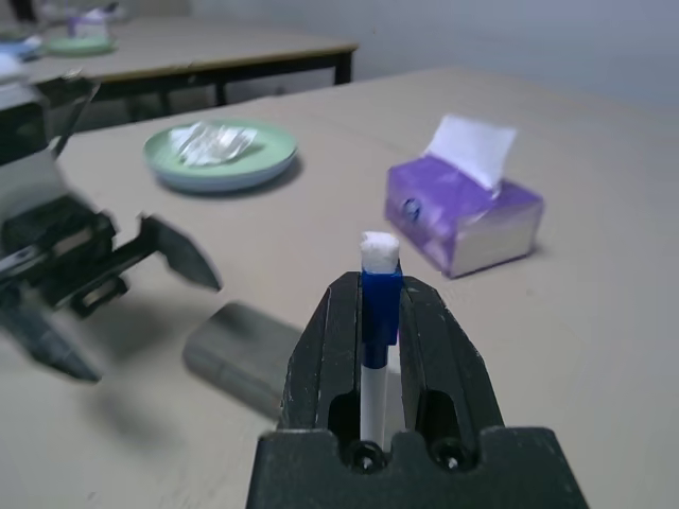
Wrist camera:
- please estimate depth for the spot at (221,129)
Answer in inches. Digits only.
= 21.2
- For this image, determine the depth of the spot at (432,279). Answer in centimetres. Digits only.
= 36.4
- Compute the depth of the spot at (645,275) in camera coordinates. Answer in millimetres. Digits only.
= 376
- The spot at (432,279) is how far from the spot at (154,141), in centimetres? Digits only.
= 39.5
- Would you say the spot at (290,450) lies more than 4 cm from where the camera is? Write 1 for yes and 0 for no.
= 1
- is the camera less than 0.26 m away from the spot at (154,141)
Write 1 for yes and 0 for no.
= 0
